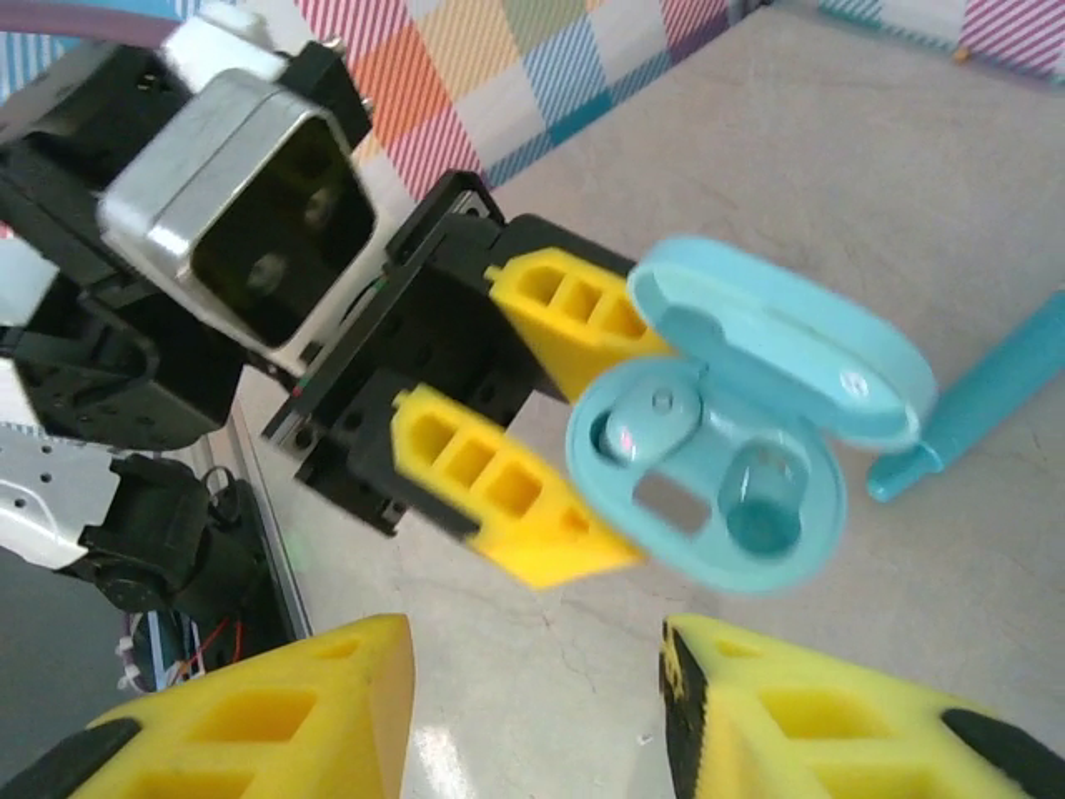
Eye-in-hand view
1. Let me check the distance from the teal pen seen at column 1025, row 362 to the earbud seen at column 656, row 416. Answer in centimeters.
approximately 35.2 centimeters
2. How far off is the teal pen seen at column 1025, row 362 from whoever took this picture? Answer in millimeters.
approximately 371 millimeters
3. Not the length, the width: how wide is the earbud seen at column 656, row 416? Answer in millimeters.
approximately 22 millimeters
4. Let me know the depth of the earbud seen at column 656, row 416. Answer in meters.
approximately 0.136 meters
